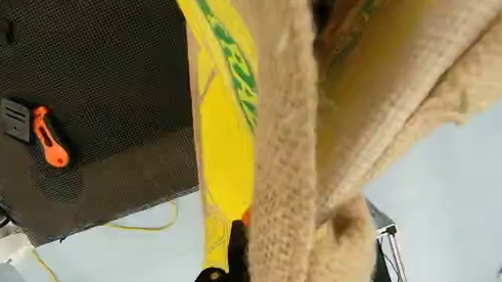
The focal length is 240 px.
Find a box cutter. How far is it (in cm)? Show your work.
Location: (51, 138)
Endpoints: (34, 108), (62, 168)
Apparent size = √((62 - 34)² + (168 - 108)²) = 66 px
True size ≈ 10.5 cm
Distance from the camera = focal length · true size / apparent size = 240 · 10.5 / 66 = 38.2 cm
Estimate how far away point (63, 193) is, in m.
0.446
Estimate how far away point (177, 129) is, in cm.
41.9
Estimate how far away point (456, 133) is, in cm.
109.4
